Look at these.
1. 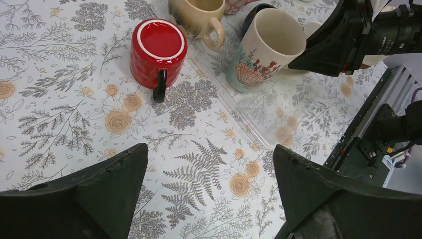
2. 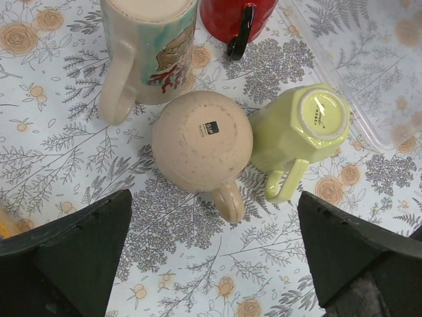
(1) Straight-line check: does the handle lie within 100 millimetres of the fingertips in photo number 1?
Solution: no
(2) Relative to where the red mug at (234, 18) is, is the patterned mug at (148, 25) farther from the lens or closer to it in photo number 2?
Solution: closer
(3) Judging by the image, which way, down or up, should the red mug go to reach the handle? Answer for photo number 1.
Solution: down
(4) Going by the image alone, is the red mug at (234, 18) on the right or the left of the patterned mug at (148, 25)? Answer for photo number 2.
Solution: right
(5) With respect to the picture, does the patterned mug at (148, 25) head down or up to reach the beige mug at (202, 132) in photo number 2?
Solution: down
